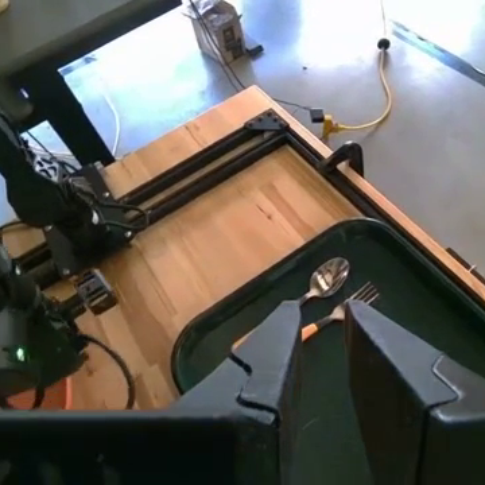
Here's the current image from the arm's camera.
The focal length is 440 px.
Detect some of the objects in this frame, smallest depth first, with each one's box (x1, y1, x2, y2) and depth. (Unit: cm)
- metal spoon: [299, 257, 350, 306], 59.6 cm
- yellow extension cord: [322, 0, 393, 140], 192.6 cm
- cardboard box: [185, 0, 245, 63], 230.0 cm

